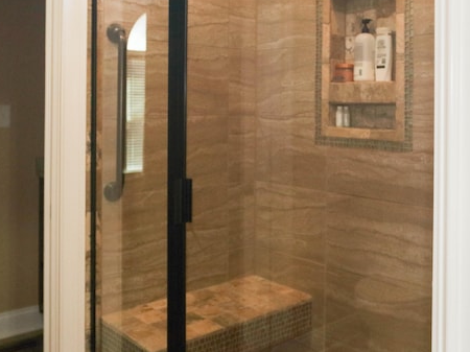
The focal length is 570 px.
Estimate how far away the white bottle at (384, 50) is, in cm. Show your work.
Edge pixels: (384, 27), (384, 81)
Real span ≈ 16.8 cm
Span in the image = 81 - 27 = 54 px
Distance from the camera = focal length × real span / span in the image = 570 × 16.8 / 54 = 177.3 cm
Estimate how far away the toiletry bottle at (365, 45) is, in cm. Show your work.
Edge pixels: (365, 17), (363, 80)
Real span ≈ 20.3 cm
Span in the image = √((365 - 363)² + (80 - 17)²) = 63 px
Distance from the camera = focal length × real span / span in the image = 570 × 20.3 / 63 = 183.7 cm
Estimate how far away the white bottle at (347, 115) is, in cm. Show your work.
Edge pixels: (346, 105), (347, 127)
Real span ≈ 7.3 cm
Span in the image = √((347 - 346)² + (127 - 105)²) = 22 px
Distance from the camera = focal length × real span / span in the image = 570 × 7.3 / 22 = 189.1 cm
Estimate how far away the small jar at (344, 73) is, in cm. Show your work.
Edge pixels: (333, 73), (353, 73)
Real span ≈ 6.6 cm
Span in the image = 353 - 333 = 20 px
Distance from the camera = focal length × real span / span in the image = 570 × 6.6 / 20 = 188.1 cm
